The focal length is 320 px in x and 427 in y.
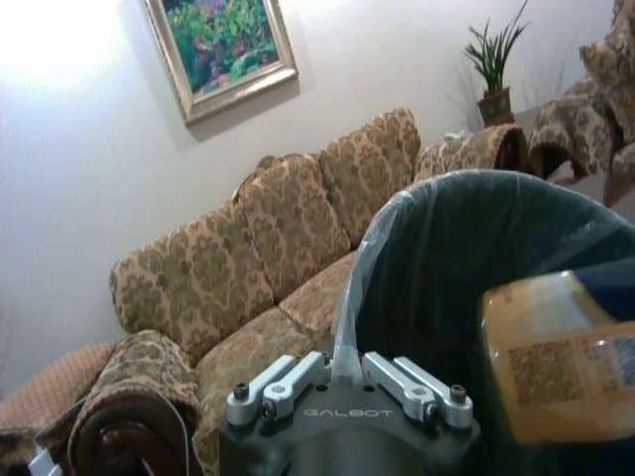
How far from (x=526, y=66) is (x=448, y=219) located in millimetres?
3678

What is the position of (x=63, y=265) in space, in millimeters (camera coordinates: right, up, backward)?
(-1433, -102, -1784)

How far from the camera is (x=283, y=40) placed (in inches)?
86.69

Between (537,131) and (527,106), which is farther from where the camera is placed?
(527,106)

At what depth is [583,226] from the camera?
25.1 centimetres

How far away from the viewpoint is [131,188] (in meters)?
1.90

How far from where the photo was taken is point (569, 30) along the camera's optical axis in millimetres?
3358

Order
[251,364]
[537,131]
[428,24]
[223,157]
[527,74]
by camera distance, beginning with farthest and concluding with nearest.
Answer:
[527,74]
[428,24]
[223,157]
[537,131]
[251,364]

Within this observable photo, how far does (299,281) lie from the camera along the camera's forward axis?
6.234 ft

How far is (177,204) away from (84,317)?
695 millimetres

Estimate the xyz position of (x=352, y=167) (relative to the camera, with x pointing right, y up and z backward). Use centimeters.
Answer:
(20.1, 35.8, -208.7)

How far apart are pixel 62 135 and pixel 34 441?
3.880ft

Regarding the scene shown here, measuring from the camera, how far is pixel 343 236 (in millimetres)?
2035

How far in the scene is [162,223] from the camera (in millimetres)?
1967

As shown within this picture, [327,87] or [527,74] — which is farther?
[527,74]

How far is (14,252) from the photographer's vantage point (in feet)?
5.58

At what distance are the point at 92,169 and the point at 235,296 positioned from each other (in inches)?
38.66

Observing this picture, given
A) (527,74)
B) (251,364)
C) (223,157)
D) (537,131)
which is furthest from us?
(527,74)

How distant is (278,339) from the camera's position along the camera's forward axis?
1425mm

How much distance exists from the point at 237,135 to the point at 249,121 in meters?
0.11

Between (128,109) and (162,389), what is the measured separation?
131.7 cm

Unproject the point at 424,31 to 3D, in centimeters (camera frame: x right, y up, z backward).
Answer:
(85.5, 131.2, -268.2)

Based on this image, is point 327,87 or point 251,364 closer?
point 251,364
